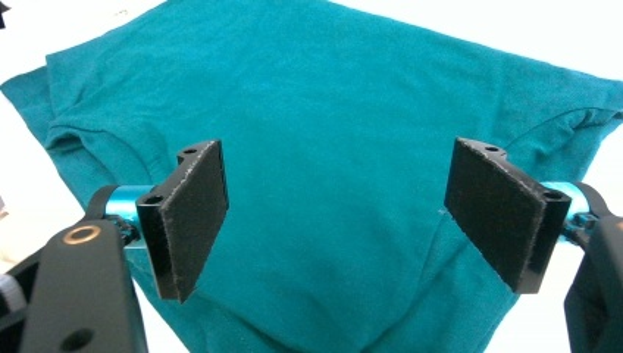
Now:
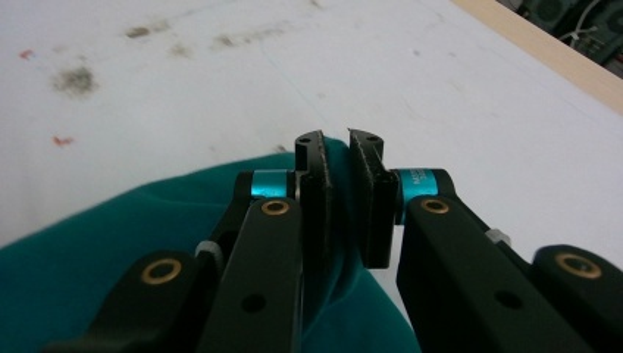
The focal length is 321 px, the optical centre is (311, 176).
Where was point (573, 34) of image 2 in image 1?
out of view
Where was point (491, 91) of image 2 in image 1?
out of view
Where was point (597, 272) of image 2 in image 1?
on the gripper
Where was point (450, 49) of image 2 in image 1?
out of view
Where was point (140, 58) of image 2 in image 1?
out of view
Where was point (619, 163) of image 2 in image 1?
out of view
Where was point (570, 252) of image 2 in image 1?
on the gripper
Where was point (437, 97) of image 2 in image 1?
out of view
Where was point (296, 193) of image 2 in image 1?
on the gripper
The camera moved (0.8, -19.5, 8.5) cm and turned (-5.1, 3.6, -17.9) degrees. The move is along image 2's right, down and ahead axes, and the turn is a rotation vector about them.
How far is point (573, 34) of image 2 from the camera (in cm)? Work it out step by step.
In image 1: out of view, so can't triangulate
Depth: about 116.3 cm
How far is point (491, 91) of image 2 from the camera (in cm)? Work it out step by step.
In image 1: out of view, so can't triangulate
Depth: about 25.4 cm
